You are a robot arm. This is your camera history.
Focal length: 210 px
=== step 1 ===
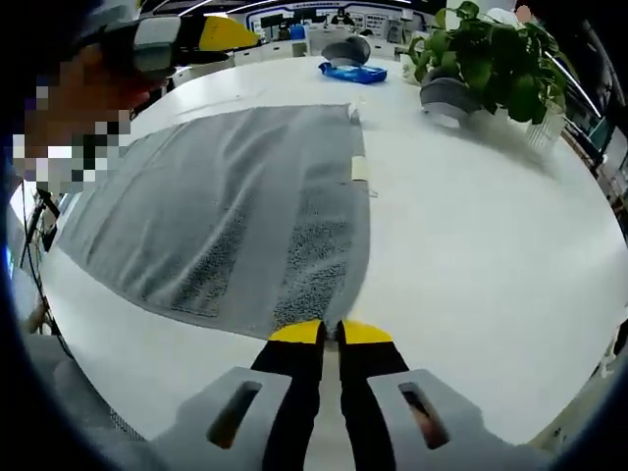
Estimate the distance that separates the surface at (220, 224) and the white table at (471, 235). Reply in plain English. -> I get 22.5 cm.
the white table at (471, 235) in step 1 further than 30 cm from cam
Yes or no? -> No
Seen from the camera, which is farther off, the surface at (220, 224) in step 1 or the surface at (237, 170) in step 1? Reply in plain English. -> Probably the surface at (237, 170) in step 1.
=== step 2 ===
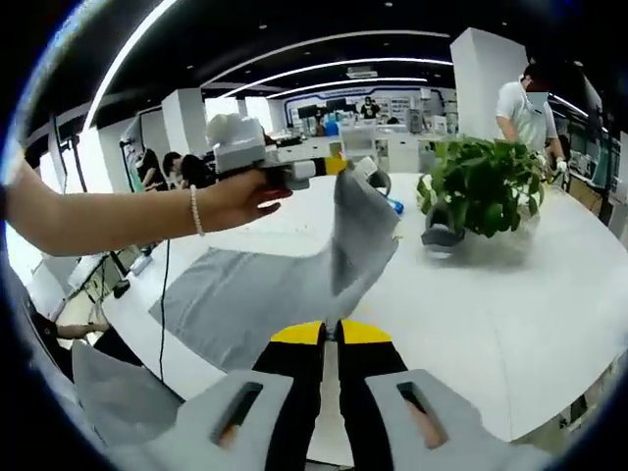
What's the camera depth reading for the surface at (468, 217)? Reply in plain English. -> 38.6 cm or so.
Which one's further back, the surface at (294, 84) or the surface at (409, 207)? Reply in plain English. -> The surface at (294, 84), I'd say.
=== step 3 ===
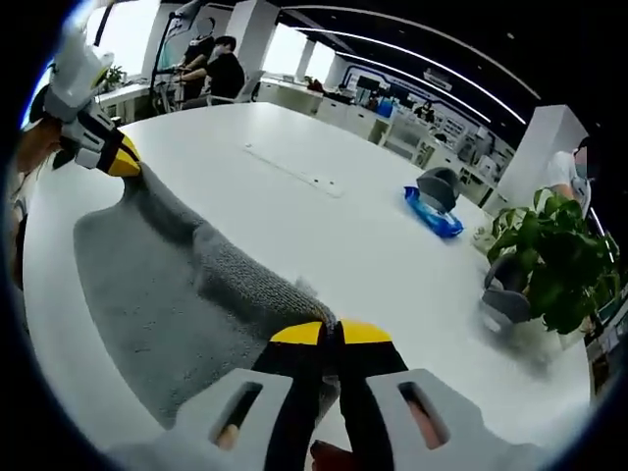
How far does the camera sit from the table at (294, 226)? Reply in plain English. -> 28.6 cm or so.
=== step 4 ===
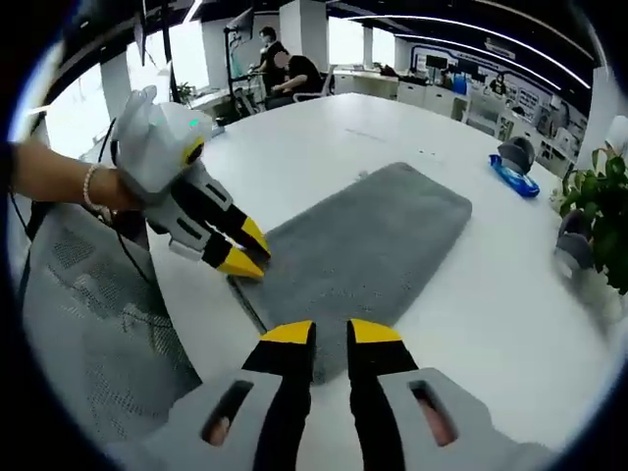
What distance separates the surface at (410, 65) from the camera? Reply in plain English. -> Looks like 451.6 cm.
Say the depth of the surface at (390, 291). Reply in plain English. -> The surface at (390, 291) sits about 20.3 cm away.
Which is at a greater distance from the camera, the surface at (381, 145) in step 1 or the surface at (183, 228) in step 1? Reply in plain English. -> Farther: the surface at (381, 145) in step 1
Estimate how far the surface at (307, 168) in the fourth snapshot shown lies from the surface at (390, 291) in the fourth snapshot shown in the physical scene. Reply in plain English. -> 28.3 cm or so.
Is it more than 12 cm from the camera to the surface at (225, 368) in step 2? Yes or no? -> Yes
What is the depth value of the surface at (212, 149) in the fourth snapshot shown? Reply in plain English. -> The camera is 51.9 cm from the surface at (212, 149) in the fourth snapshot shown.
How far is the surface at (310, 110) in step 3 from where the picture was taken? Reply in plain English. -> 297.5 cm from the camera.
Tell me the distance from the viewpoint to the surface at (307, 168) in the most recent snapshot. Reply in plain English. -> Its depth is about 39.2 cm.
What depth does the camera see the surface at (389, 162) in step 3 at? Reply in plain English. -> Somewhere near 70.5 cm.
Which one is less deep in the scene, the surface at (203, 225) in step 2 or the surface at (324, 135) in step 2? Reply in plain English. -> Going with the surface at (203, 225) in step 2.
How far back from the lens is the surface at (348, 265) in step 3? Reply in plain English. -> Close to 26.2 cm.
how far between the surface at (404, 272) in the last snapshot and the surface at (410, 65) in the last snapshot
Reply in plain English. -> approx 717.3 cm
